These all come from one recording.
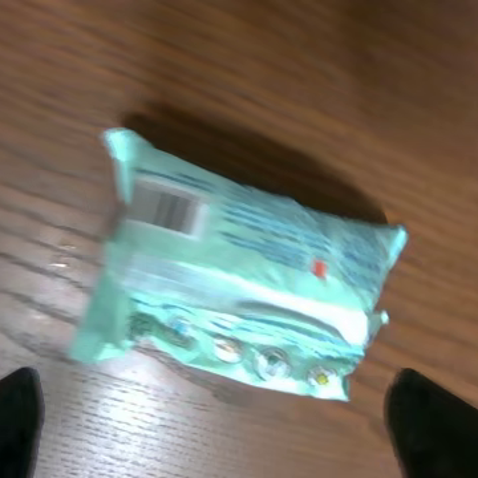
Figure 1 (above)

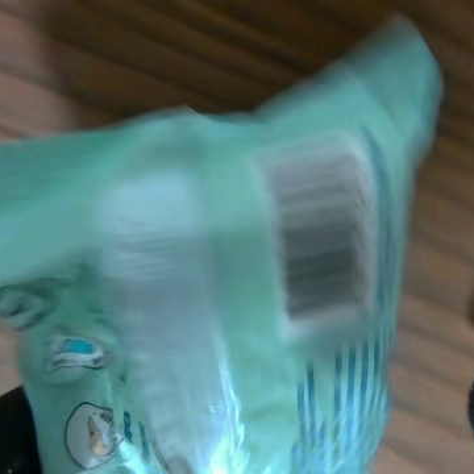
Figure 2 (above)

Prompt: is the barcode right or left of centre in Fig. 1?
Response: left

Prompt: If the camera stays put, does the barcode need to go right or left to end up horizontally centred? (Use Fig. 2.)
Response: left

